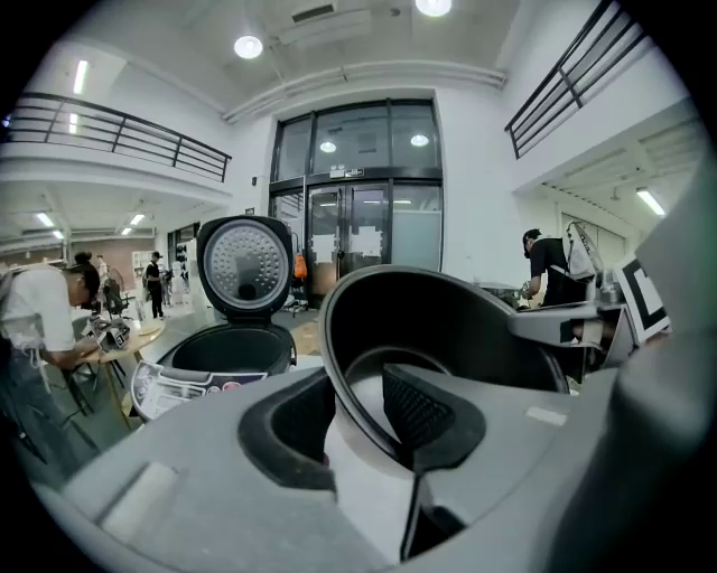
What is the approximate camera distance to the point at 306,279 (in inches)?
130.21

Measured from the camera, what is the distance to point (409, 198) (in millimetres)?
2708

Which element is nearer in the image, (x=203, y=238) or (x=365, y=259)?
(x=203, y=238)

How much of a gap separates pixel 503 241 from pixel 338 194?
296.5 centimetres

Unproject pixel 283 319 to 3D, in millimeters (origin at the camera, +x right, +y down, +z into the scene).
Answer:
(-1252, 609, 2756)

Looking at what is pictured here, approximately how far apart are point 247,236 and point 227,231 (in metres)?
0.05

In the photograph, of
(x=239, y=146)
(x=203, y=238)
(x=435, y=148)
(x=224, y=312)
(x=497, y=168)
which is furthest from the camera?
(x=239, y=146)

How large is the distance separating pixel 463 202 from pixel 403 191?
1.02 m

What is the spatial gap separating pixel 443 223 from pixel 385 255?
3.782ft

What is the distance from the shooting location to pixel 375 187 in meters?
2.77

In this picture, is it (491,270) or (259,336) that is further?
(491,270)

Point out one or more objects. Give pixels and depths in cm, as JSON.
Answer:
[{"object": "rice cooker", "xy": [224, 354], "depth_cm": 32.1}, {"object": "inner pot", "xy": [448, 325], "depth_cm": 16.0}]

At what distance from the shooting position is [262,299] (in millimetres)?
415

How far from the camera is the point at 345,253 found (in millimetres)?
3084

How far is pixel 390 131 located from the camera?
2546 mm

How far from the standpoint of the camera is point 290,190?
10.263 ft

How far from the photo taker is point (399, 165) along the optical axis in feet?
8.63

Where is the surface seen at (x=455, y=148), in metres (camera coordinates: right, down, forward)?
(1.620, -2.239, 2.086)
